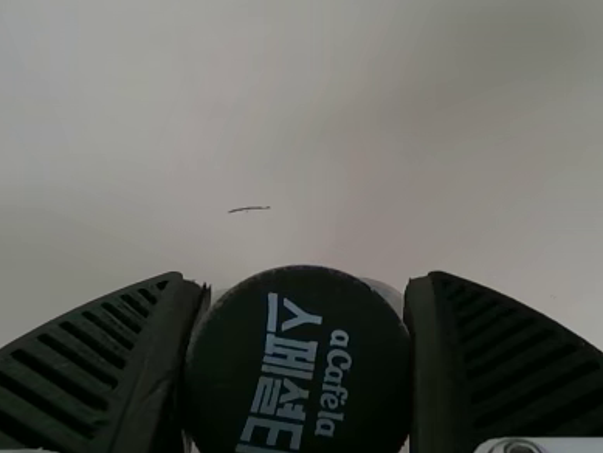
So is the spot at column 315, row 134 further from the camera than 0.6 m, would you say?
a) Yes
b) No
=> b)
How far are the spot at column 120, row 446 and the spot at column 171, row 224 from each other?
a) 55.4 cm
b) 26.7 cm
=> b)
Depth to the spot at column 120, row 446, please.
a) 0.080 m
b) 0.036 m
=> a)
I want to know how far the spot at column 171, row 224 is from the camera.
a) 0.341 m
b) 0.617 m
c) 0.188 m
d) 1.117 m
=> a)
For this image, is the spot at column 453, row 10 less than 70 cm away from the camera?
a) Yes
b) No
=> a)
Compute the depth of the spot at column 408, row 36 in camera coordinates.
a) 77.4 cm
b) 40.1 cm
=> b)
